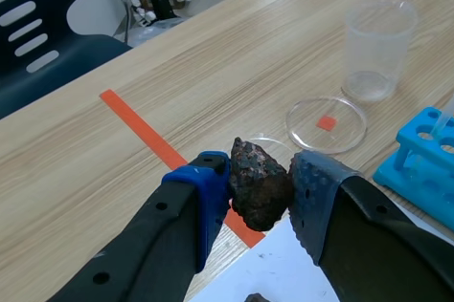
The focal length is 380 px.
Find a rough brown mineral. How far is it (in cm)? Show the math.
Pixel: (260, 182)
Endpoints: (230, 184), (291, 184)
Apparent size = 291 - 230 = 61 px
Physical size ≈ 2.3 cm
Distance from the camera = focal length * physical size / apparent size = 380 * 2.3 / 61 = 14.3 cm
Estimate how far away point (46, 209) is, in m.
0.41
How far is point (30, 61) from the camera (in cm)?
113.4
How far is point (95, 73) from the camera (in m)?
0.57
